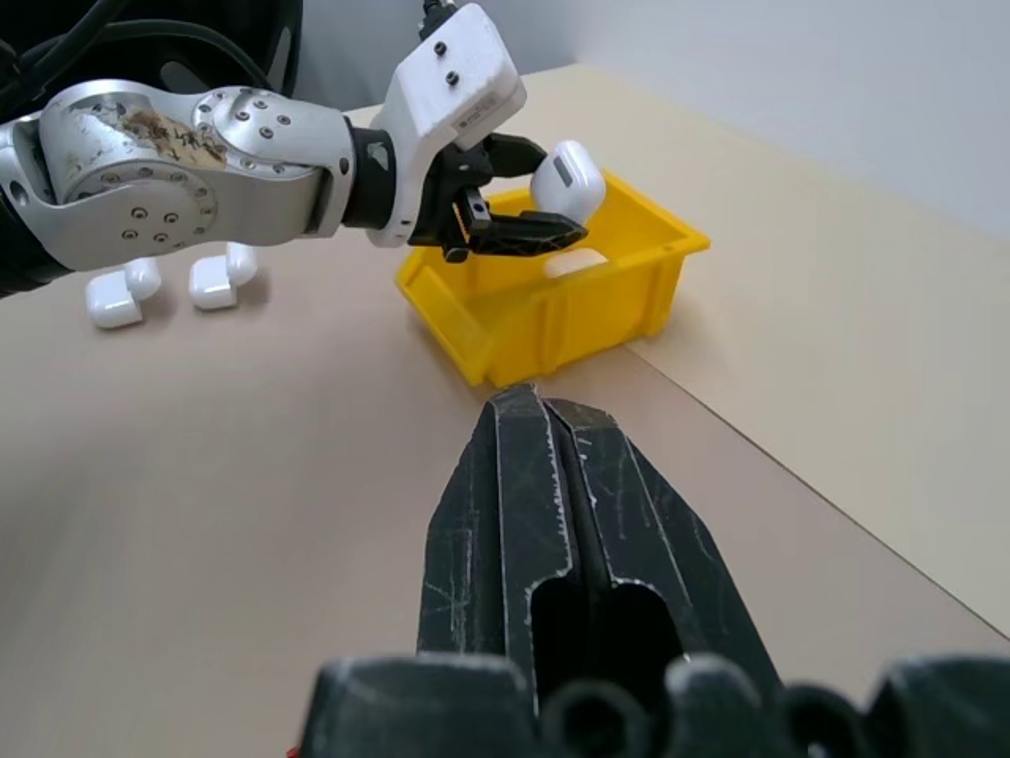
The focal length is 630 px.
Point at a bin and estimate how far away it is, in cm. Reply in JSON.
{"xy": [543, 300], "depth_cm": 34.0}
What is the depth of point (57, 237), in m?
0.249
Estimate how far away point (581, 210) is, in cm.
35.1
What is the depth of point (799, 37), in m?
0.598
